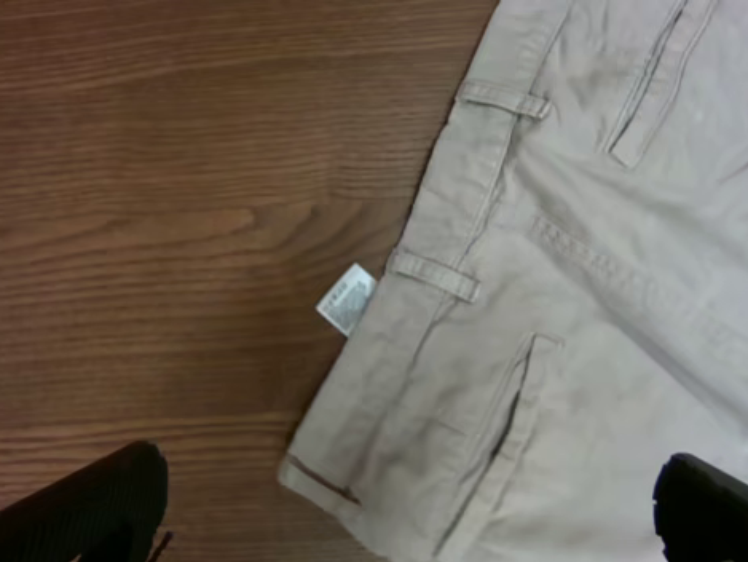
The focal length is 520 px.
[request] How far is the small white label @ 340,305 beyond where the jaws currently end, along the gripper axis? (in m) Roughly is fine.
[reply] Counting only the direction the gripper points, the small white label @ 340,305 is ahead of the jaw tips by 0.21 metres.
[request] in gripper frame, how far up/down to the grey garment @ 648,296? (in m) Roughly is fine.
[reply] For the arm to point straight at the grey garment @ 648,296, its up/down shift in the gripper's own frame is 0.07 metres down.
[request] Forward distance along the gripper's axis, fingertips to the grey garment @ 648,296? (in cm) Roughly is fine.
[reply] Along the tool axis, the grey garment @ 648,296 sits beyond the tool tip by 21 centimetres.
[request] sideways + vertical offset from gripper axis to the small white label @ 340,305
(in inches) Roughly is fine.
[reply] In the tool frame, pointing the fingers straight at the small white label @ 340,305 calls for a shift of 2 inches left and 3 inches down.
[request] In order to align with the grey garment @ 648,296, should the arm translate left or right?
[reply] To line up with the grey garment @ 648,296, the gripper must shift right.
